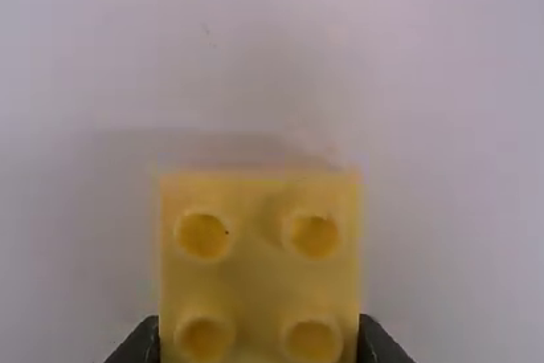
claw alignment to the smaller yellow block near (258, 292): right by 0.0 inches and up by 0.8 inches
sensor-to-smaller yellow block near (258, 292) distance: 3.1 inches
